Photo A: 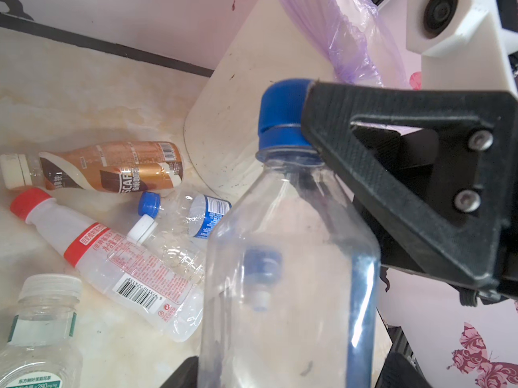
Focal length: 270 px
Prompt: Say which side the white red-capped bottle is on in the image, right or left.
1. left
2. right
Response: 1. left

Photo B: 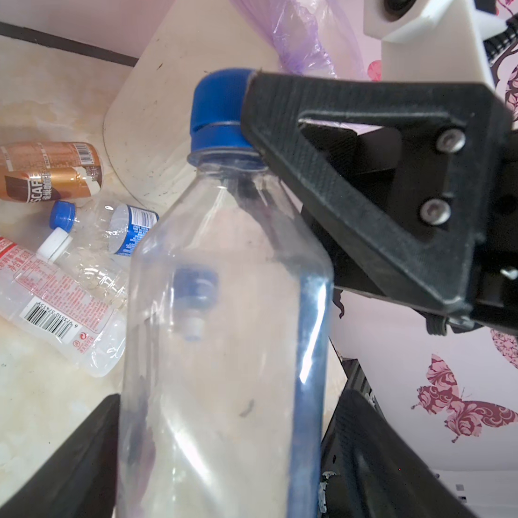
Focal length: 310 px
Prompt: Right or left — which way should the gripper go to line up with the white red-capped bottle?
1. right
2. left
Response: 2. left

